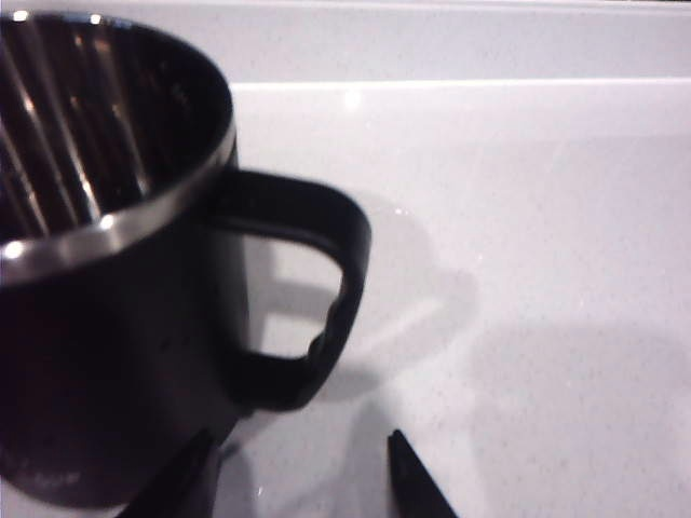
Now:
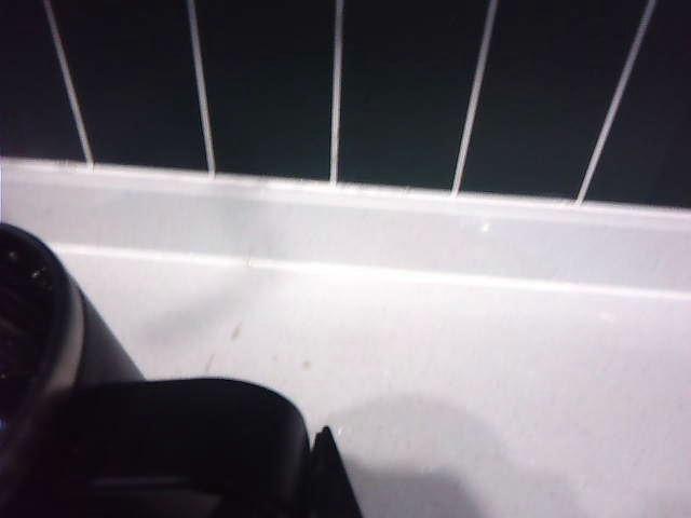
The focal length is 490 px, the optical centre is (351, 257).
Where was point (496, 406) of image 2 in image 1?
[369, 182]
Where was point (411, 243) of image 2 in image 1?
[272, 50]
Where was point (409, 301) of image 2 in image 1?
[278, 111]
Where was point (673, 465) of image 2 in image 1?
[515, 203]
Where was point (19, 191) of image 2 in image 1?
out of view
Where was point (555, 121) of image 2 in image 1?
out of view
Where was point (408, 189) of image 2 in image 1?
out of view
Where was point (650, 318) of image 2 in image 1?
[493, 104]
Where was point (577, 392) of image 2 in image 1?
[436, 163]
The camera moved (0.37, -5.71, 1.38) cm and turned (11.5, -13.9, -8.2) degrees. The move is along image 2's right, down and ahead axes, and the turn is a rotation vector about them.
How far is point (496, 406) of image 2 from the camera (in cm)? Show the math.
Match in image 1: (369, 182)
Lens distortion: small
Corrected for the turn = (369, 182) rotated by (-11.5, 13.9, 8.2) degrees = (495, 292)
Parallax in y = 292 − 406 = -114 px
Pixels from centre = 292 − 257 = 35 px
Depth = (focal length × move down − pixels from centre × move ahead) / parallax = (490 × (-5.71) − 35 × 1.38) / (-114) = (-2797.9 − 48.3) / (-114) = -2846.2 / (-114) = 25.0 cm
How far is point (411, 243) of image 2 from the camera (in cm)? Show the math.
Match in image 1: (272, 50)
Lens distortion: small
Corrected for the turn = (272, 50) rotated by (-11.5, 13.9, 8.2) degrees = (414, 159)
Parallax in y = 159 − 243 = -84 px
Pixels from centre = 159 − 257 = -98 px
Depth = (focal length × move down − pixels from centre × move ahead) / parallax = (490 × (-5.71) − (-98) × 1.38) / (-84) = (-2797.9 − (-135.24)) / (-84) = -2662.66 / (-84) = 31.7 cm
